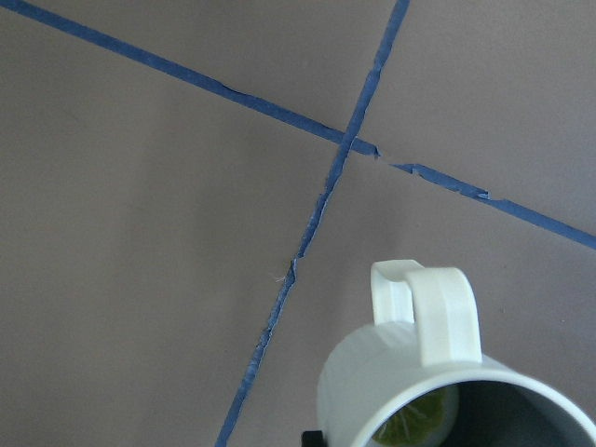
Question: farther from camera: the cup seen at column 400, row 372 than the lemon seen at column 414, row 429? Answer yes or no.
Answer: No

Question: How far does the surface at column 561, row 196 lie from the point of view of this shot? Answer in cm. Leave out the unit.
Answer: 35.7

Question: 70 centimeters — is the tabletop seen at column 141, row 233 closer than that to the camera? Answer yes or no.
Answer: Yes

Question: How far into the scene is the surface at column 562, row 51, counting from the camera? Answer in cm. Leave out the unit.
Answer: 33.8

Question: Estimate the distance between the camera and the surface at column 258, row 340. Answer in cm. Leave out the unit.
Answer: 37.4

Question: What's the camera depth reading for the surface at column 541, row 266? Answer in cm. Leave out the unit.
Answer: 36.6

